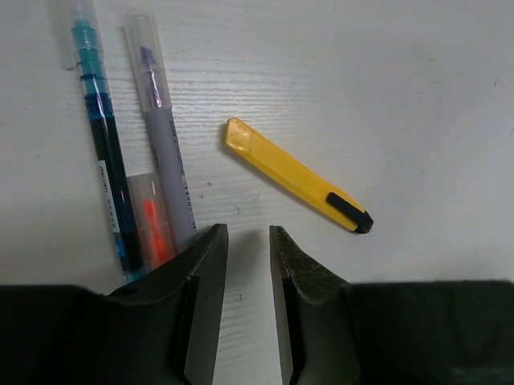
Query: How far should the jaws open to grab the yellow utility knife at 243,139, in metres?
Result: 0.014
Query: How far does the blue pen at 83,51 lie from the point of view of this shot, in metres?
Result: 0.119
